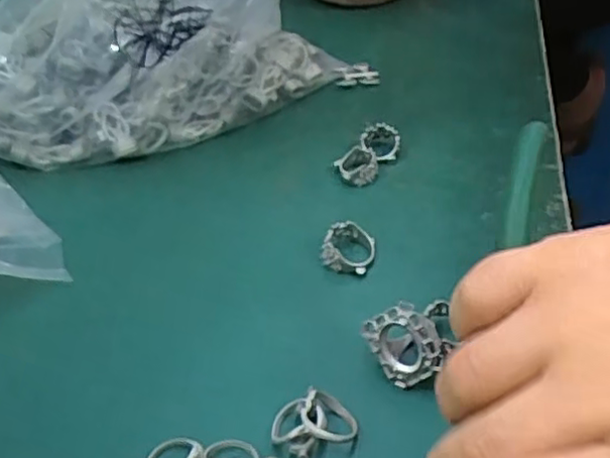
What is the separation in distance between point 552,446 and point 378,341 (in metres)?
0.114

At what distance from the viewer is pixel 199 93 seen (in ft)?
1.377

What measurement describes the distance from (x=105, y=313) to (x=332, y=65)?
0.237 metres

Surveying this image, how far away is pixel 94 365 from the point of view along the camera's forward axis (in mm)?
290

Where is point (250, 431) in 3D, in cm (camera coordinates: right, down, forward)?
(-2.1, 7.9, 26.3)

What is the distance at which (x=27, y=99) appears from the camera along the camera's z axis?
0.403 metres

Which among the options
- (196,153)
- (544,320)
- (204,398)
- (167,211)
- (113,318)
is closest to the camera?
(544,320)

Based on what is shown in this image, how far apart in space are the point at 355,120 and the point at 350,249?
11.3 cm

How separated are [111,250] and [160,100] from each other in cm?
11.6

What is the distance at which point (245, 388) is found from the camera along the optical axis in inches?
11.00

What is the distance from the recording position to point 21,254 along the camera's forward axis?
12.67 inches

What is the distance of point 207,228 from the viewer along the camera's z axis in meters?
0.352

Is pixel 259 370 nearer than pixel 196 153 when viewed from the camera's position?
Yes

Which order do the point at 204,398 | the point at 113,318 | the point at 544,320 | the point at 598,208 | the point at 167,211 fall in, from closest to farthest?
1. the point at 544,320
2. the point at 204,398
3. the point at 113,318
4. the point at 167,211
5. the point at 598,208

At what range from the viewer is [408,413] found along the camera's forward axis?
264 mm

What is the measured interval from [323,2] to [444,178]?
0.233 metres

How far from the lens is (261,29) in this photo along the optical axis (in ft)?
1.390

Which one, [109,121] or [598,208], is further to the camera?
[598,208]

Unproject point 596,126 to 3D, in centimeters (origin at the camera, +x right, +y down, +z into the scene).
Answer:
(49.5, -17.4, 113.2)

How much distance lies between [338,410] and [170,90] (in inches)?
9.35

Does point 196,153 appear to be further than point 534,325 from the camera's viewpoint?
Yes

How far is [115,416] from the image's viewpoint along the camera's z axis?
0.271 m

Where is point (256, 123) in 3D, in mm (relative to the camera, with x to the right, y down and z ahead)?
(-30, -65, 419)
